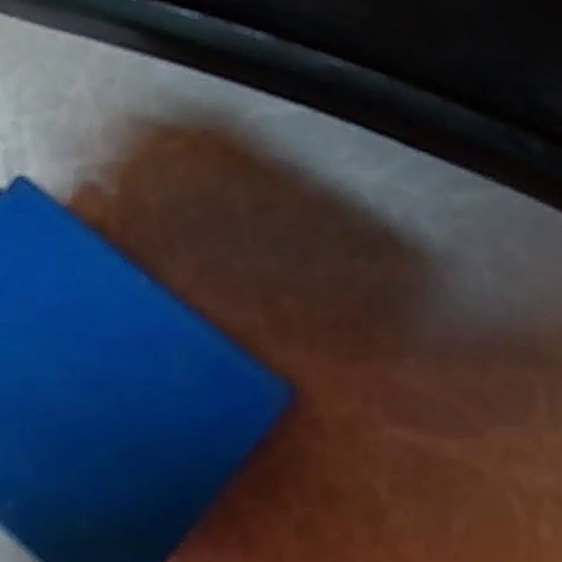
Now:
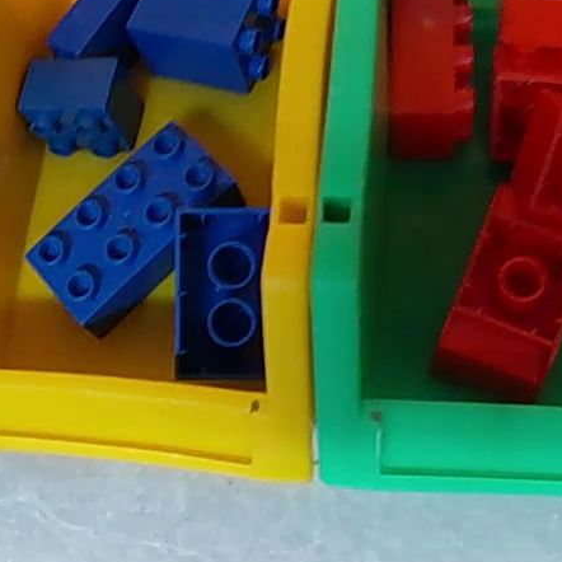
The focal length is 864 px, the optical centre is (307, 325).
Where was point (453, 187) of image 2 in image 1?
out of view
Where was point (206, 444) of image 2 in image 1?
out of view
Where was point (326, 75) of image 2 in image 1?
out of view
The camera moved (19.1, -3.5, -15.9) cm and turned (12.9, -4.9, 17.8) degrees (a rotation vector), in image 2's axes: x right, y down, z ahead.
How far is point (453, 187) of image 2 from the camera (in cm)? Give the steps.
In image 1: out of view, so can't triangulate
Estimated depth: about 26.7 cm
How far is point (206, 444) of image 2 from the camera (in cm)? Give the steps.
In image 1: out of view, so can't triangulate
Estimated depth: about 22.2 cm
